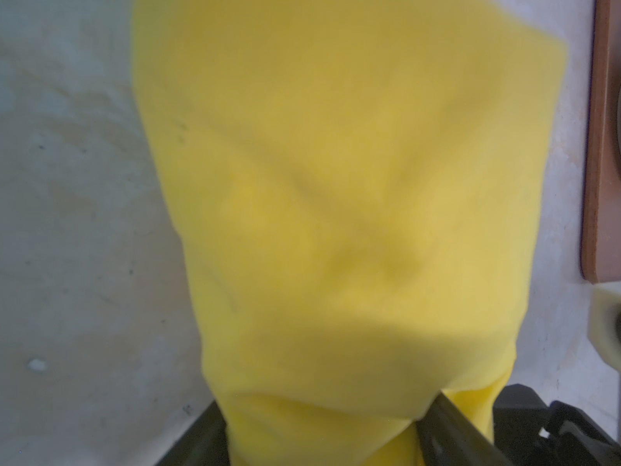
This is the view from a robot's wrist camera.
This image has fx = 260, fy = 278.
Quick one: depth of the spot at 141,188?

approximately 8.6 cm

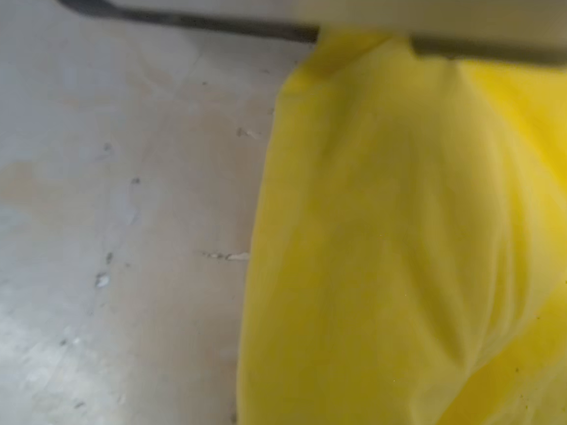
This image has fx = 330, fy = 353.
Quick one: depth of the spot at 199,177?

approximately 12.0 cm

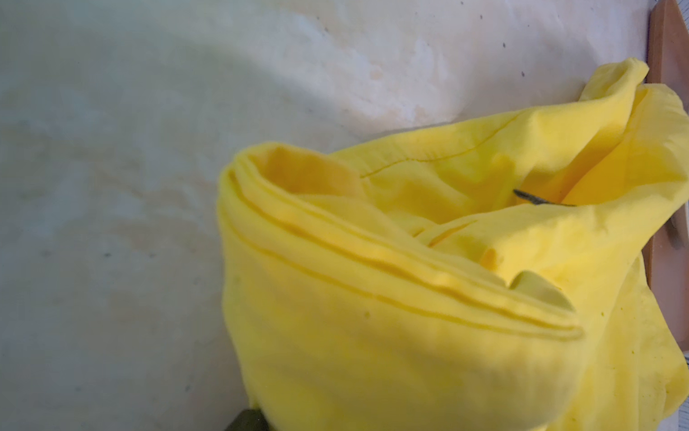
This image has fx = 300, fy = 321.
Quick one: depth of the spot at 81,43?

approximately 7.6 cm

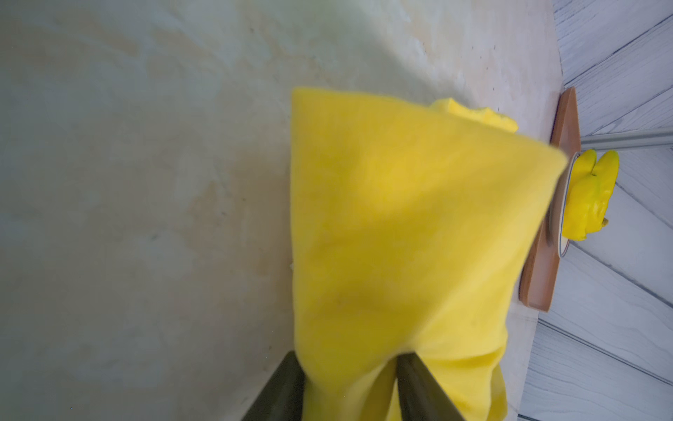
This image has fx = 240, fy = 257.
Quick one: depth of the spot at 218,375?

approximately 9.0 cm

